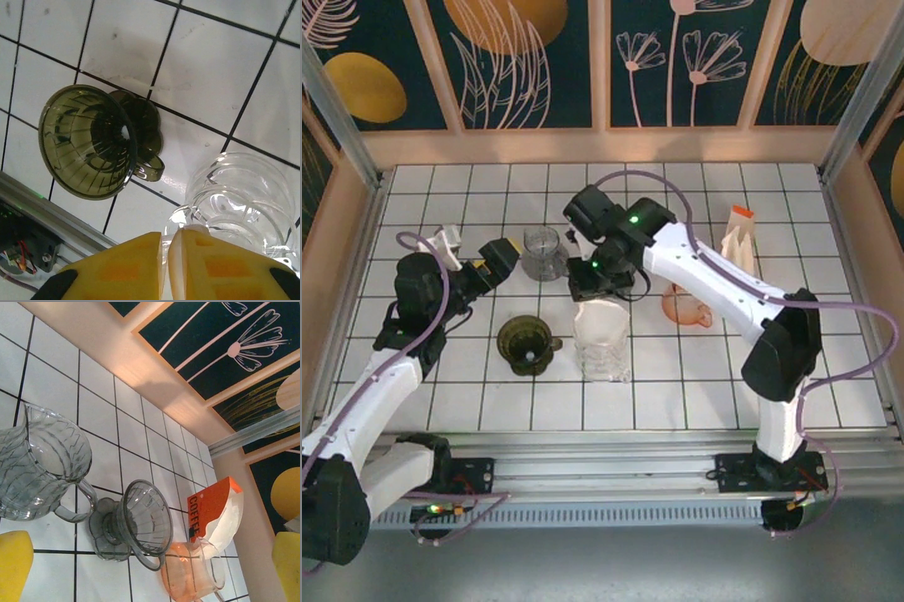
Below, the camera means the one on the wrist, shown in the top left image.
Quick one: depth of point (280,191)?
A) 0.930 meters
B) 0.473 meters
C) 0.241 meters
C)

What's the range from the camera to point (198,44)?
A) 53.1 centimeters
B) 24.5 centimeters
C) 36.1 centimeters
B)

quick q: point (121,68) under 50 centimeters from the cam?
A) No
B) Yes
B)

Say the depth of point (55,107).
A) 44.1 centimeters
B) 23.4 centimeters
B)

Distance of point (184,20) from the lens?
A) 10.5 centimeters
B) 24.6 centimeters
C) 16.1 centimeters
B)

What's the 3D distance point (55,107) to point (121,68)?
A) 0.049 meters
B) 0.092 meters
B)

